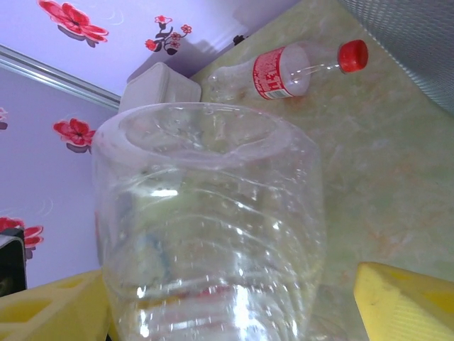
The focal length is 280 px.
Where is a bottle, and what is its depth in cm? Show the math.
Pixel: (282, 72)
Edges: (280, 47), (296, 95)
Span in the image = √((296 - 280)² + (95 - 47)²) = 51 px
Real span ≈ 6.0 cm
Depth = focal length · real span / span in the image = 280 · 6.0 / 51 = 32.9 cm
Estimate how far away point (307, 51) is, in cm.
33.2
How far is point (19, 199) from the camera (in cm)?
60.0
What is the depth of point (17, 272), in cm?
12.9
